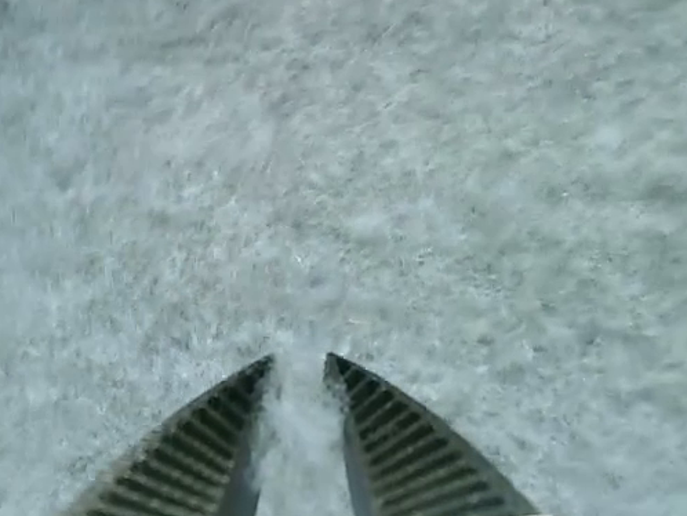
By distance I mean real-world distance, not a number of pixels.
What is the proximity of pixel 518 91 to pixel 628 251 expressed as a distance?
0.170ft

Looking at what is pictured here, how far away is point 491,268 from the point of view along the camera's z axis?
0.527ft

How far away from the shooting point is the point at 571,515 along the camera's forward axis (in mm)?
141

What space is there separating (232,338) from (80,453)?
57 millimetres

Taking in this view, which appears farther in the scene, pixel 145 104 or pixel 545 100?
pixel 145 104

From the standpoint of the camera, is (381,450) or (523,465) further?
(523,465)

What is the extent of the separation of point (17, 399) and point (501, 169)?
0.159m

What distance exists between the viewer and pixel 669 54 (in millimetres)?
164

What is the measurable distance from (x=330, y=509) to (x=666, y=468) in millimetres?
78

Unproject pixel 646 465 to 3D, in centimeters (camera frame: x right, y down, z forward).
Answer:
(6.7, 4.6, 14.0)

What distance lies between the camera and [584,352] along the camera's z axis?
0.492ft

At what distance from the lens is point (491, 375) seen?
154 mm

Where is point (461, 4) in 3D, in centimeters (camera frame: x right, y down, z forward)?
(3.4, -7.3, 18.4)

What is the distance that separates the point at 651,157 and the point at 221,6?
0.457ft

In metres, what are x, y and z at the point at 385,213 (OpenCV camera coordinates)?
(0.012, -0.012, 0.172)

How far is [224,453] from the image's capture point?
0.102 m

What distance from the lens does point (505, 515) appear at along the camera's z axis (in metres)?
0.085

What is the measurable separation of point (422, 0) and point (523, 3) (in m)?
0.029

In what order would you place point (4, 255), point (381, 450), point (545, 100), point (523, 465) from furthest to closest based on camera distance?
point (4, 255) > point (545, 100) > point (523, 465) > point (381, 450)

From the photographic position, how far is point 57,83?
21.8 centimetres

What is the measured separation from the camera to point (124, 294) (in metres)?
0.188

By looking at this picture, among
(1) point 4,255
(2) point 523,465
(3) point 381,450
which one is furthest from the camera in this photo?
(1) point 4,255

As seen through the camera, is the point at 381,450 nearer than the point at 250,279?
Yes
